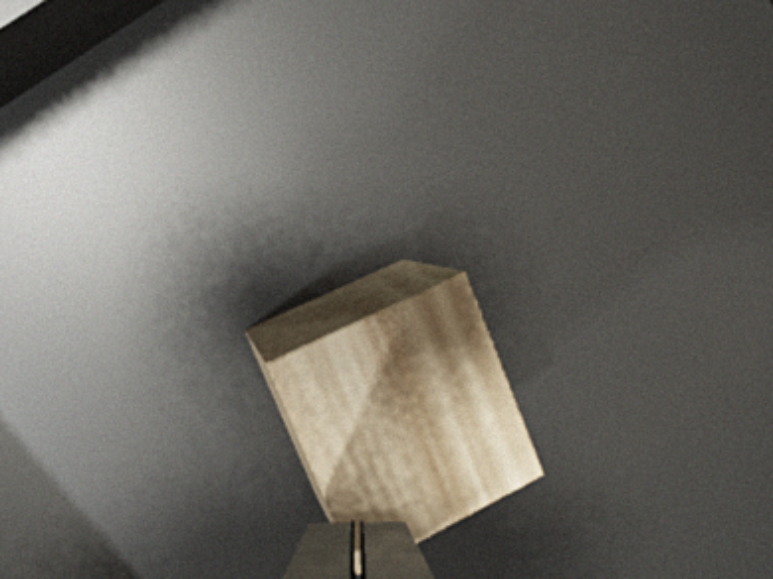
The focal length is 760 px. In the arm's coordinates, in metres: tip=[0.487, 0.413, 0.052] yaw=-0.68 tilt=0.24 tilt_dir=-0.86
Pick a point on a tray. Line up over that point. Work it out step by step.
Tray: at (330, 108)
Spot straight below the gripper: (347, 535)
Gap right in the image ≈ 0.006 m (as if seen from straight overhead; perspective puts the point's pixel left of the landing spot)
Gap up in the image ≈ 0.073 m
Image right, in the arm's axes = (cos(yaw), sin(yaw)) = (cos(-0.68), sin(-0.68)) = (0.778, -0.629)
Image up, in the arm's axes = (-sin(yaw), cos(yaw)) = (0.629, 0.778)
Move = gap right × image right + gap up × image up = 0.006 × (0.778, -0.629) + 0.073 × (0.629, 0.778) = (0.051, 0.053) m
New position = tip + move = (0.487, 0.413) + (0.051, 0.053) = (0.538, 0.466) m
Length of the move = √(0.051² + 0.053²) = 0.074 m
Lined up already (within 0.02 m)? 0.074 ≥ 0.02, so no
